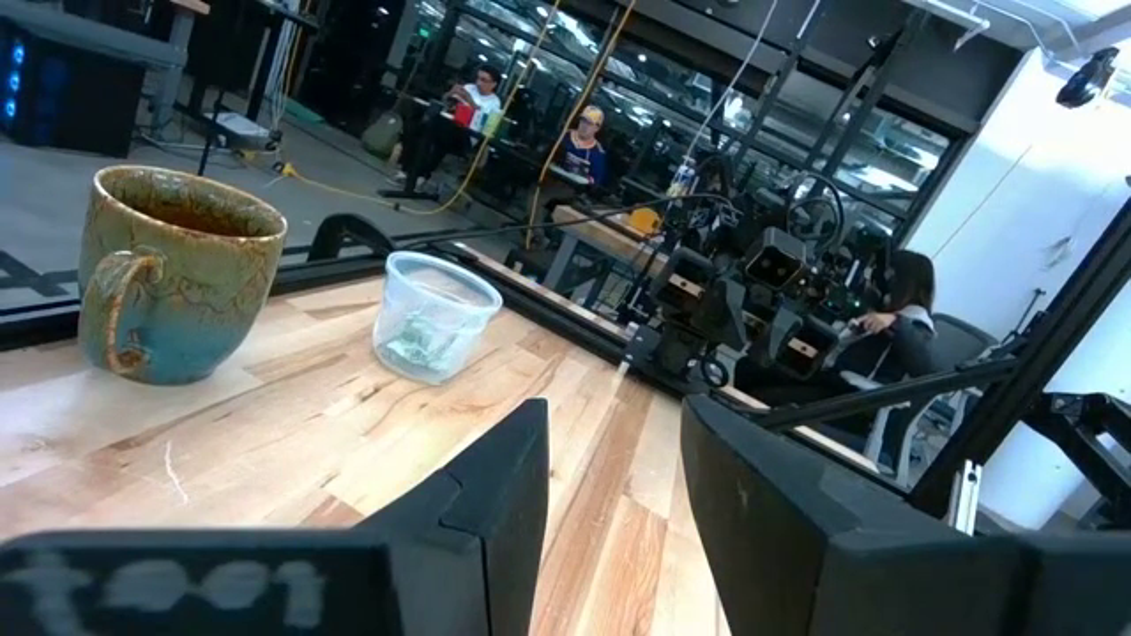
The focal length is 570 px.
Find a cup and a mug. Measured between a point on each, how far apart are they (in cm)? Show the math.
Cup: at (433, 317), depth ≈ 47.6 cm
Mug: at (168, 265), depth ≈ 30.3 cm
Difference across the image ≈ 10.5 cm
Depth difference = 47.6 − 30.3 = 17.3 cm
Total distance = √(difference across the image² + depth difference²) = √(10.5² + 17.3²) = 20.2 cm
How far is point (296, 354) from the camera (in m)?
0.449
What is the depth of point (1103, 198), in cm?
336.2
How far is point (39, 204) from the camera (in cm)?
230.9
